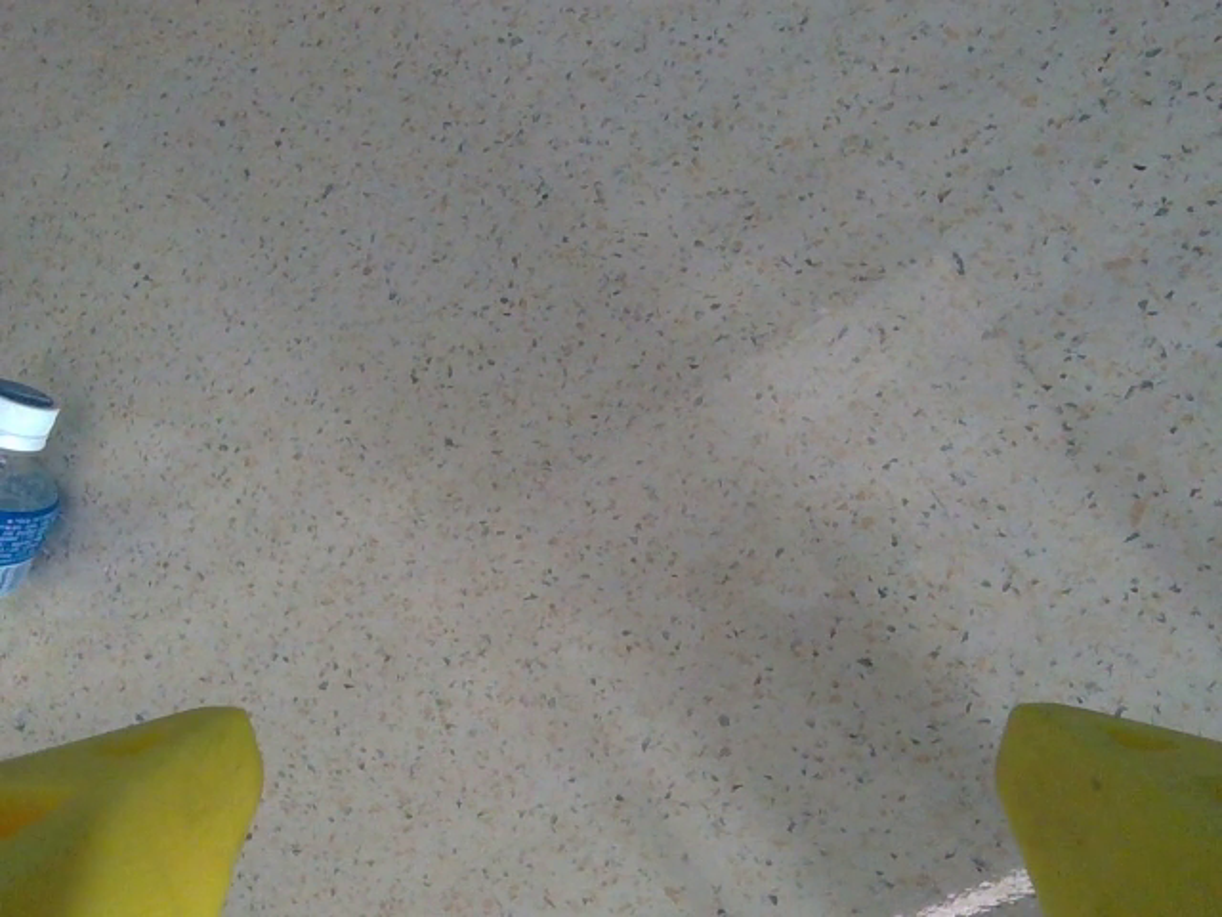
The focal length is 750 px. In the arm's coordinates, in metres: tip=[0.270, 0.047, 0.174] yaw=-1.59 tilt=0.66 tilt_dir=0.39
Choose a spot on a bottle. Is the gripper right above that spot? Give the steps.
Bottle: at (27, 411)
Going straight down, the gripper lands at: (771, 635)
Gap right in the image: about -0.301 m
Gap up in the image: about 0.090 m
Image right, in the arm's axes = (cos(yaw), sin(yaw)) = (cos(-1.59), sin(-1.59)) = (-0.019, -1.000)
Image up, in the arm's axes = (-sin(yaw), cos(yaw)) = (1.000, -0.019)
Move = gap right * image right + gap up * image up = -0.301 * (-0.019, -1.000) + 0.090 * (1.000, -0.019) = (0.096, 0.299) m
New position = tip + move = (0.270, 0.047) + (0.096, 0.299) = (0.366, 0.346) m
Distance to move = sqrt(0.096^2 + 0.299^2) = 0.314 m
Lined up (within 0.02 m)? 0.314 >= 0.02, so no
